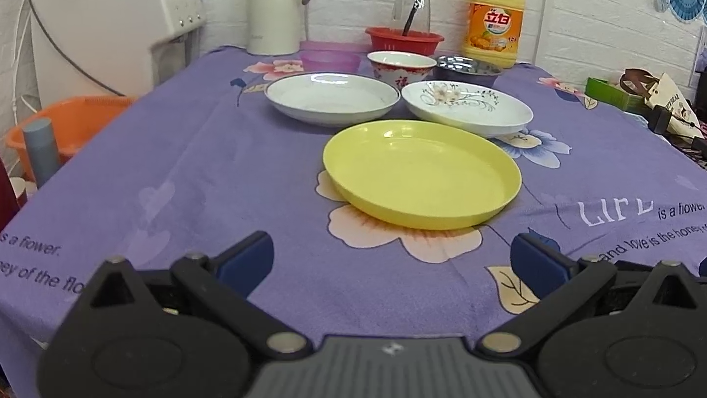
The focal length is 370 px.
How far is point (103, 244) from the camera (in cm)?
19.4
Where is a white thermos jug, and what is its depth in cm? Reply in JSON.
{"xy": [276, 2], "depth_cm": 73.4}
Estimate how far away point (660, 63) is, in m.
1.103
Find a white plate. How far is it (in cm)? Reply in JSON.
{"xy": [484, 111], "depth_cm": 52.3}
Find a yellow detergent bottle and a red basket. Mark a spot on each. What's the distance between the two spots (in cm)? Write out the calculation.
Yellow detergent bottle: at (495, 9), depth ≈ 83.8 cm
Red basket: at (383, 38), depth ≈ 77.6 cm
Difference across the image ≈ 29.1 cm
Depth difference = 83.8 - 77.6 = 6.2 cm
Straight-line distance = sqrt(difference across the image^2 + depth difference^2) = sqrt(29.1^2 + 6.2^2) = 29.8 cm
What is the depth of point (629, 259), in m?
0.244
